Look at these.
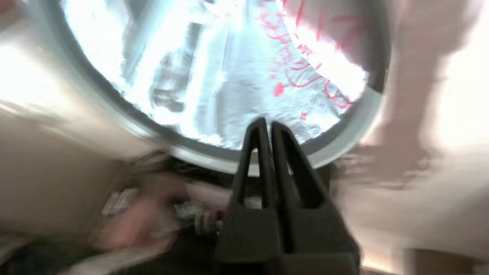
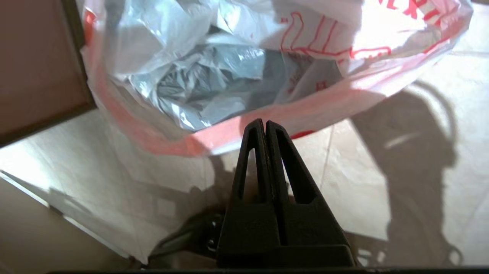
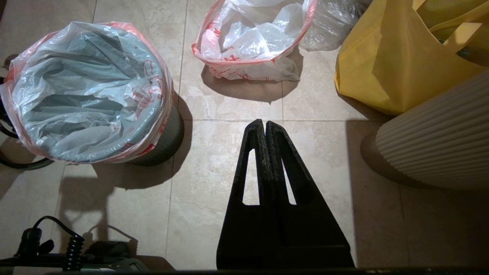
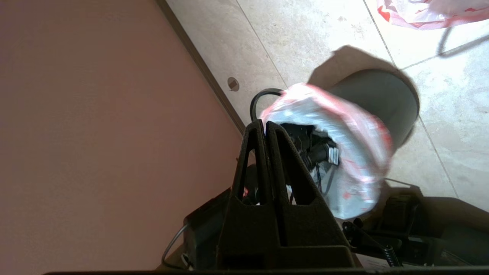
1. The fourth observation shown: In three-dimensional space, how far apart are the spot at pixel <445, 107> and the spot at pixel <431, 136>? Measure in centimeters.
8.3
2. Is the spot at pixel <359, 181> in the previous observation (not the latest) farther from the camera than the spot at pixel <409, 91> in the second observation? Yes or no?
yes
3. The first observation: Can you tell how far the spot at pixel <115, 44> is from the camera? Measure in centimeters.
22.7
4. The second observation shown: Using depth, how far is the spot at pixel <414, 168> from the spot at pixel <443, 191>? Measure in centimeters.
7.9
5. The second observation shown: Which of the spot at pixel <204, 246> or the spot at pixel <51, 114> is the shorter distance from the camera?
spot at pixel <204, 246>
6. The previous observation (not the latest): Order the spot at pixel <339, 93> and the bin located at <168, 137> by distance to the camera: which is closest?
bin located at <168, 137>
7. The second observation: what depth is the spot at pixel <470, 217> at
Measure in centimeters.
50.8
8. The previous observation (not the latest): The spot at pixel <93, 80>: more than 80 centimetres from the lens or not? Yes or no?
no
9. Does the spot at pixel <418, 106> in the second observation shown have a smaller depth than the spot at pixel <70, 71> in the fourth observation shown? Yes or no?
yes
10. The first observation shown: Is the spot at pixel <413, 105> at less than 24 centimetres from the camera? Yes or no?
no
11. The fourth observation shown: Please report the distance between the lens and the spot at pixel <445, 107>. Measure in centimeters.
53.0
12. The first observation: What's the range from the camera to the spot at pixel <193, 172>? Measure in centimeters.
47.6
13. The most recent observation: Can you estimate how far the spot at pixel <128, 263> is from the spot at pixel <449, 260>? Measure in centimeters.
78.9
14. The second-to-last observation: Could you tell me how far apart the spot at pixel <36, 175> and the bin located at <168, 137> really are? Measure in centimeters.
41.8
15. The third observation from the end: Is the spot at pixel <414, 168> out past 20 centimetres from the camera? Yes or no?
yes
